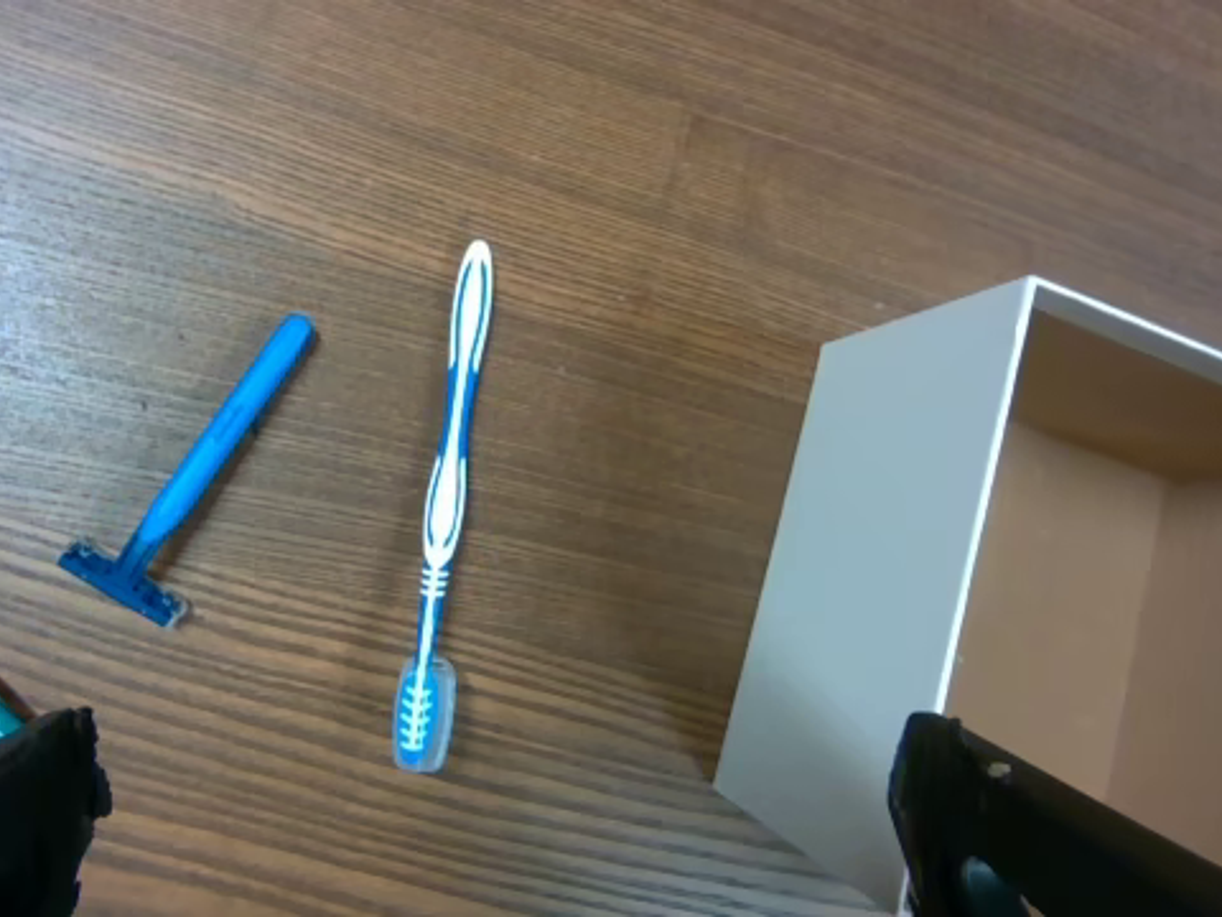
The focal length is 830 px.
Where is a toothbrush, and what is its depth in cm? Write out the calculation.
Pixel: (423, 722)
Endpoints: (415, 769), (489, 252)
Size in the image = sqrt((489 - 415)^2 + (769 - 252)^2) = 522 px
Real size: about 18.3 cm
Distance from the camera = focal length * real size / size in the image = 830 * 18.3 / 522 = 29.1 cm
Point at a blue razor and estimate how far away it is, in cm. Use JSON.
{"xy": [118, 576], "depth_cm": 26.4}
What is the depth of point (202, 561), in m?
0.282
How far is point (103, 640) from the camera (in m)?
0.274
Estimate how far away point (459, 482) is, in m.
0.295
